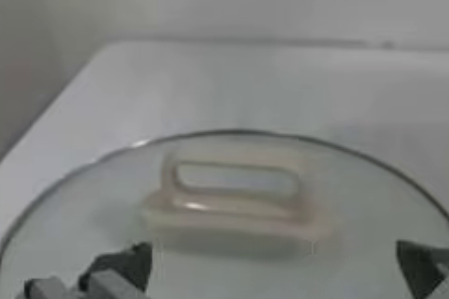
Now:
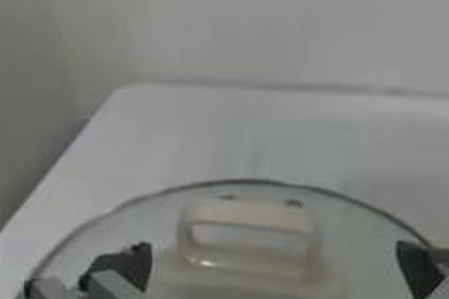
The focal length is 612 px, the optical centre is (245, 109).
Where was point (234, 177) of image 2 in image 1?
[222, 128]
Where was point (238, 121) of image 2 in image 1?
[226, 75]
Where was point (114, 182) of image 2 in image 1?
[98, 135]
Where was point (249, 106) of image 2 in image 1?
[237, 61]
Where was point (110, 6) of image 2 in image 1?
out of view
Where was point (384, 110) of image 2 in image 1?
[375, 63]
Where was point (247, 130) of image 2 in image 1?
[235, 84]
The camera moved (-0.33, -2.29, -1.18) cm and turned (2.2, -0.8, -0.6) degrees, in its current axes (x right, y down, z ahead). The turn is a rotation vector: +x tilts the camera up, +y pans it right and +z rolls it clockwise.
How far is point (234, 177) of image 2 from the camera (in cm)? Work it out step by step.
Same point in image 1: (222, 128)
Lens distortion: small
Without the rotation = (222, 128) rotated by (-2.2, 0.8, 0.6) degrees = (230, 151)
Shift in y = 151 - 177 = -26 px
Pixels from centre = 151 - 109 = 42 px
Depth = (focal length · move down - pixels from centre · move ahead) / shift = (612 · (-2.29) - 42 · (-1.18)) / (-26) = (-1401.48 - (-49.56)) / (-26) = -1351.92 / (-26) = 52.0 cm
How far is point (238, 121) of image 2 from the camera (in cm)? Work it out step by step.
Same point in image 1: (226, 75)
Lens distortion: small
Without the rotation = (226, 75) rotated by (-2.2, 0.8, 0.6) degrees = (235, 98)
Shift in y = 98 - 121 = -23 px
Pixels from centre = 98 - 109 = -11 px
Depth = (focal length · move down - pixels from centre · move ahead) / shift = (612 · (-2.29) - (-11) · (-1.18)) / (-23) = (-1401.48 - 12.98) / (-23) = -1414.46 / (-23) = 61.5 cm
